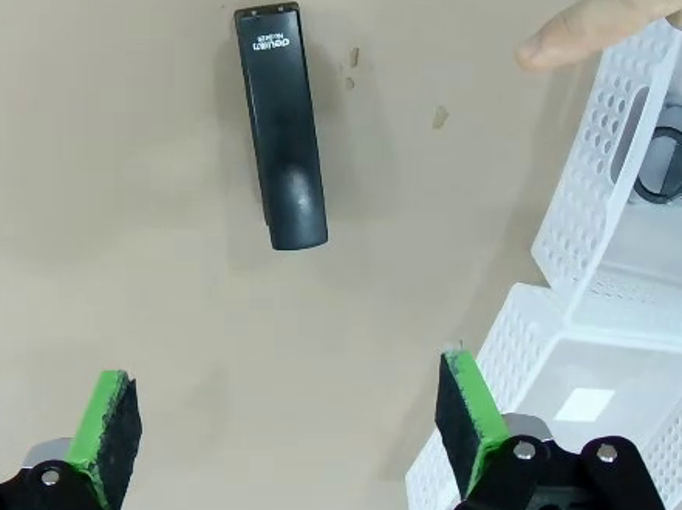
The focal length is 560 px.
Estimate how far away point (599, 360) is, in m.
0.372
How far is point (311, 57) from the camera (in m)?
0.280
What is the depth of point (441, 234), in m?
0.325
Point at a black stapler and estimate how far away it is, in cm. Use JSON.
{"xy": [280, 125], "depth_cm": 25.0}
